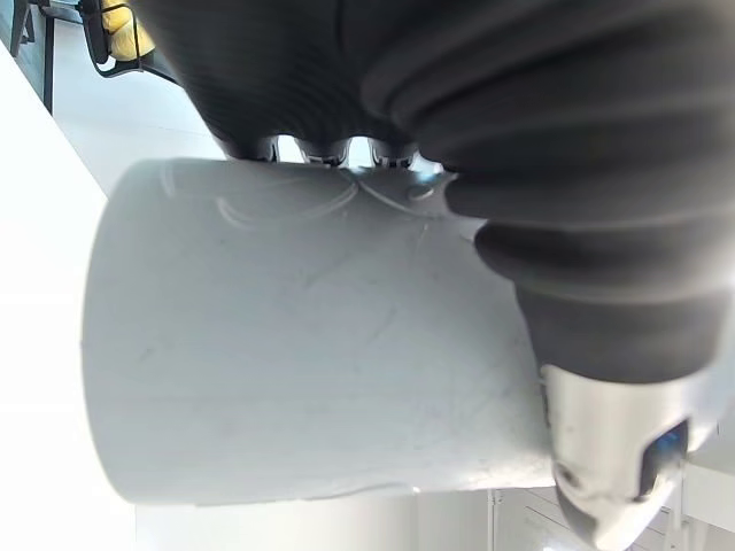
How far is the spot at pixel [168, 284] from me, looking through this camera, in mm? 69
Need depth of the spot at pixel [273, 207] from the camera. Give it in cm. 7.7
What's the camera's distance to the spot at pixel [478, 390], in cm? 7.2
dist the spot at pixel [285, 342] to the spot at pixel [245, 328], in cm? 0.8
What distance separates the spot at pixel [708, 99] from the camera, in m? 0.045
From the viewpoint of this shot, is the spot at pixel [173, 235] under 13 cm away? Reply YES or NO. YES
